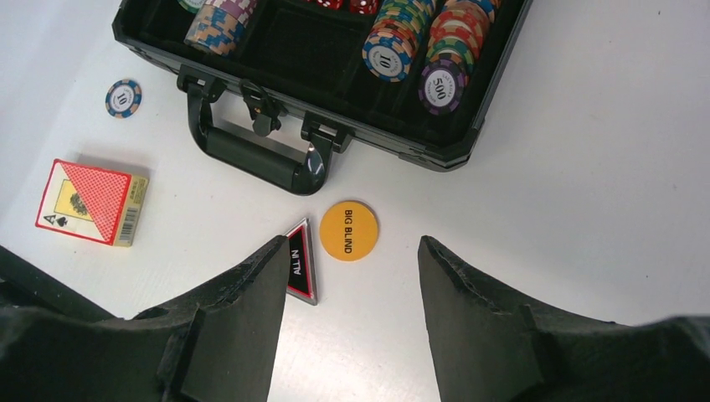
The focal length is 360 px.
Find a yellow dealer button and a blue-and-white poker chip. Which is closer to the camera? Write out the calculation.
Yellow dealer button: at (348, 224), depth ≈ 29.0 cm
Blue-and-white poker chip: at (124, 96), depth ≈ 35.6 cm
Compare the depths: 29.0 < 35.6
Answer: yellow dealer button
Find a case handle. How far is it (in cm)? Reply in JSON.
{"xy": [296, 176], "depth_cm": 28.6}
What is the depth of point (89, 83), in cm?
37.1
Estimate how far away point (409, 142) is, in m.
0.241
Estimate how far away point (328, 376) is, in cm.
28.0
